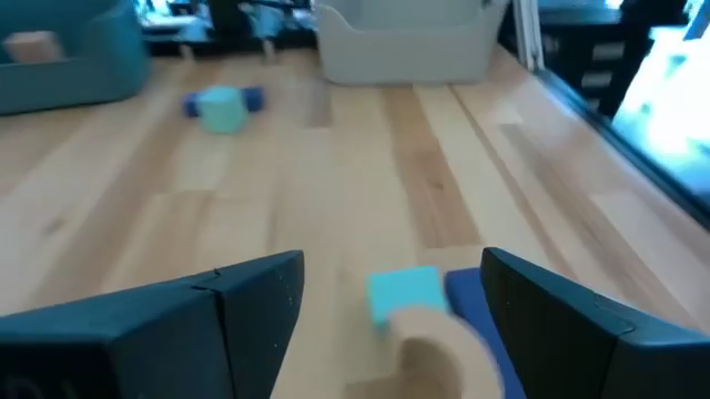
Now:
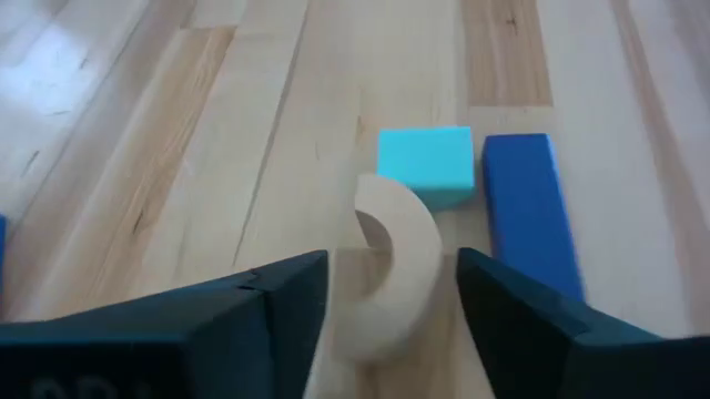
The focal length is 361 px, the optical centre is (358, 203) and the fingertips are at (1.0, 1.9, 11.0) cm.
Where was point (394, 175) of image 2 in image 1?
[387, 310]
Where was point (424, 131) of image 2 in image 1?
[401, 272]
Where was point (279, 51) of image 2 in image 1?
[257, 211]
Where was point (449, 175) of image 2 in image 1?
[429, 305]
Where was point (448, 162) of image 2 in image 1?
[425, 295]
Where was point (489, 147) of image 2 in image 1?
[451, 280]
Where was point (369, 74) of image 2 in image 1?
[342, 230]
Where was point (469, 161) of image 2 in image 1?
[440, 292]
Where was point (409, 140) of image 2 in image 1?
[392, 280]
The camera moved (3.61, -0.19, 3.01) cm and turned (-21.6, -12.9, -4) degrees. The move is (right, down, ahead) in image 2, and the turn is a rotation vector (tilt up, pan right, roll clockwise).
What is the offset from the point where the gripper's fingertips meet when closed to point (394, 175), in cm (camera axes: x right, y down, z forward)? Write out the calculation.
Match in image 1: (387, 310)
Lens distortion: small
Without the rotation = (387, 310) rotated by (21.6, 12.9, 4) degrees = (467, 177)
Shift in x = 467 - 394 = 73 px
Pixels from centre = 467 - 358 = 109 px
Depth = (focal length * move right - pixels from centre * move ahead) / shift = (361 * 3.61 - 109 * 3.01) / 73 = (1303.21 - 328.09) / 73 = 975.12 / 73 = 13.4 cm
Right of the camera = (x - centre x) * depth / focal length = (394 - 358) * 13.4 / 361 = 1.3 cm
Down from the camera = (y - centre y) * depth / focal length = (175 - 203) * 13.4 / 361 = -1.0 cm
Offset = (right, down, depth) - fingertips = (1.3, -1.0, 13.4) - (1.0, 1.9, 11.0) = (0.3, -2.9, 2.4) cm
Would the fingertips close on that exact spot? no
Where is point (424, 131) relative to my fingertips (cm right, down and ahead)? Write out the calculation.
Match in image 1: (401, 272)
Lens distortion: small
Without the rotation = (401, 272) rotated by (21.6, 12.9, 4) degrees = (488, 140)
Shift in x = 488 - 424 = 64 px
Pixels from centre = 488 - 358 = 130 px
Depth = (focal length * move right - pixels from centre * move ahead) / shift = (361 * 3.61 - 130 * 3.01) / 64 = (1303.21 - 391.3) / 64 = 911.91 / 64 = 14.2 cm
Right of the camera = (x - centre x) * depth / focal length = (424 - 358) * 14.2 / 361 = 2.6 cm
Down from the camera = (y - centre y) * depth / focal length = (131 - 203) * 14.2 / 361 = -2.8 cm
Offset = (right, down, depth) - fingertips = (2.6, -2.8, 14.2) - (1.0, 1.9, 11.0) = (1.6, -4.7, 3.2) cm
Would the fingertips close on that exact spot? no
